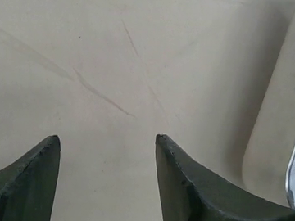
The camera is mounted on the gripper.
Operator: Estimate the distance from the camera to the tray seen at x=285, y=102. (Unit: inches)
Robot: Around 10.3 inches
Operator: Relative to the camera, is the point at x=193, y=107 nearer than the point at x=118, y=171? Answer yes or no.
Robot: No
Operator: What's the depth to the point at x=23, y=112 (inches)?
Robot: Around 8.5 inches
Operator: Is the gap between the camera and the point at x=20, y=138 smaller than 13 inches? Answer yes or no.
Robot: Yes
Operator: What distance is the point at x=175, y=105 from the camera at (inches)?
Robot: Around 11.1 inches
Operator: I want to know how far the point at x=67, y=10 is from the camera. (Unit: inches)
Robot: Around 9.2 inches
